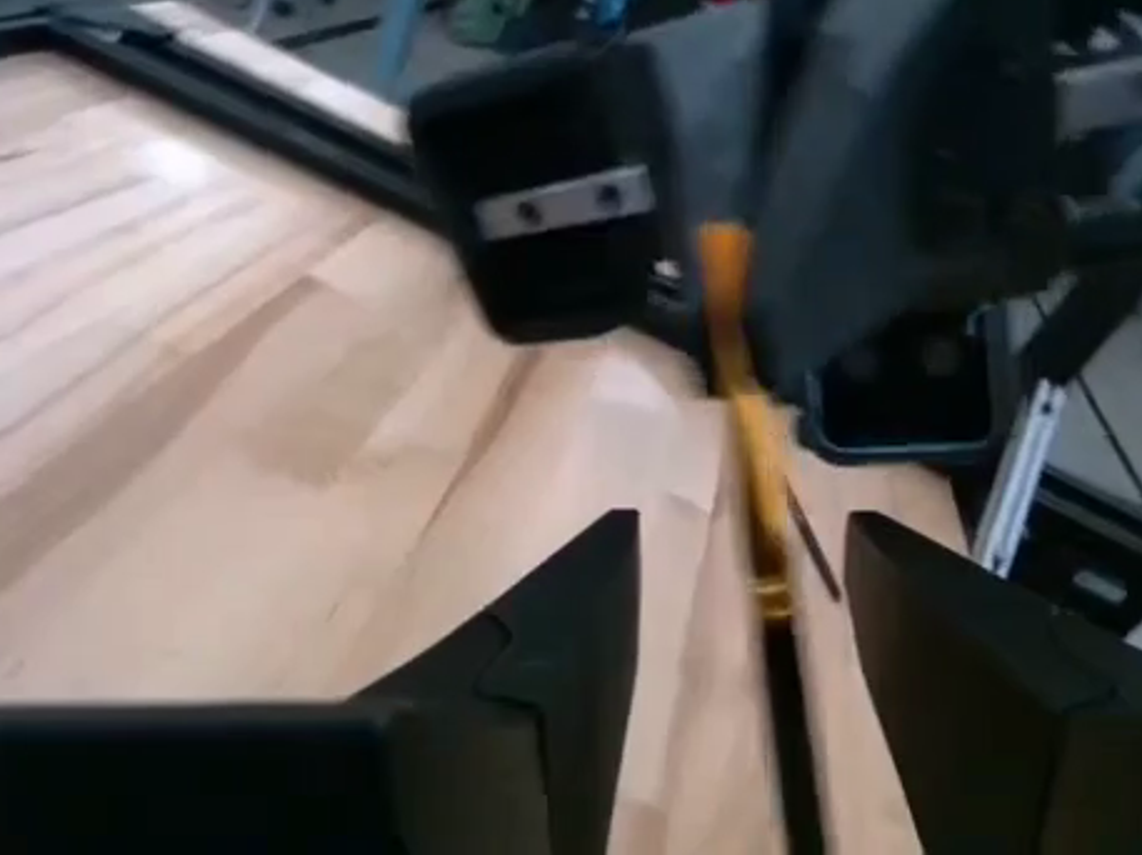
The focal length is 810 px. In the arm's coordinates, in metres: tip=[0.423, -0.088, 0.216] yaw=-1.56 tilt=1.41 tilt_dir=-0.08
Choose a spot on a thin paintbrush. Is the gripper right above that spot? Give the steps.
Thin paintbrush: pixel (748, 431)
Going straight down, the gripper lands: below the image
Offset right in the image ≈ -0.012 m
Offset up in the image ≈ -0.005 m, after correcting for the viewing angle (in raw pixels, the point is above the landing spot)
Image right, in the arm's axes = (cos(yaw), sin(yaw)) = (cos(-1.56), sin(-1.56)) = (0.011, -1.000)
Image up, in the arm's axes = (-sin(yaw), cos(yaw)) = (1.000, 0.011)
Move = offset right × image right + offset up × image up = -0.012 × (0.011, -1.000) + (-0.005) × (1.000, 0.011) = (-0.005, 0.012) m
New position = tip + move = (0.423, -0.088) + (-0.005, 0.012) = (0.418, -0.076) m
Length of the move = √((-0.005)² + 0.012²) = 0.013 m
Lined up (within 0.02 m)? 0.013 < 0.02, so yes
